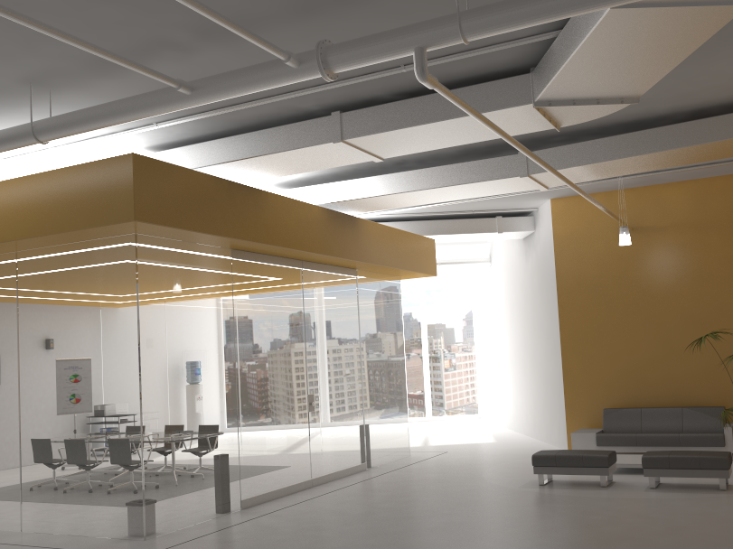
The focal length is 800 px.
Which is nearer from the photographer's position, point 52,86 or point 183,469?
point 52,86

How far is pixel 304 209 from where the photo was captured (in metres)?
11.0

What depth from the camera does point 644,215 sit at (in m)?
13.7

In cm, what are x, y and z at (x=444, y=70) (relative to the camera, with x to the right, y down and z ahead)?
(74, -195, 772)

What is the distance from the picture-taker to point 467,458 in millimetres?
13749

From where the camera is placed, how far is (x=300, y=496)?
10.7m

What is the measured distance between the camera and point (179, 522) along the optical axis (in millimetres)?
8875

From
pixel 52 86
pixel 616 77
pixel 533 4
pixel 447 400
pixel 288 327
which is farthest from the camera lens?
pixel 447 400

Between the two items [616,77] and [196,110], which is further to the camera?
[196,110]

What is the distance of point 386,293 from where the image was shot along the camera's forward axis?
46.6ft

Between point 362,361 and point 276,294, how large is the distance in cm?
267

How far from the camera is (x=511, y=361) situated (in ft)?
59.3

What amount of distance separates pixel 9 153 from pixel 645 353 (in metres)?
10.2

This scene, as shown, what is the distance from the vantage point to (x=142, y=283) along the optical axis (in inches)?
344

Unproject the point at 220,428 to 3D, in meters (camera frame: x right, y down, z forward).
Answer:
(-1.78, 1.87, 9.68)

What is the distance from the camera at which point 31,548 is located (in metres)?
8.28

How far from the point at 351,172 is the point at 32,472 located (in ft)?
19.0

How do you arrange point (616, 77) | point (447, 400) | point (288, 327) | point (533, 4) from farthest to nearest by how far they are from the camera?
point (447, 400) > point (288, 327) > point (616, 77) > point (533, 4)

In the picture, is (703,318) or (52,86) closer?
(52,86)

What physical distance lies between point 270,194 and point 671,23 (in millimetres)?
5644

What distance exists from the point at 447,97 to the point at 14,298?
239 inches

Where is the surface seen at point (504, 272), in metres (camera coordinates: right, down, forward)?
(3.16, -0.05, 18.35)

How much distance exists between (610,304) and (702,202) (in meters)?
2.24
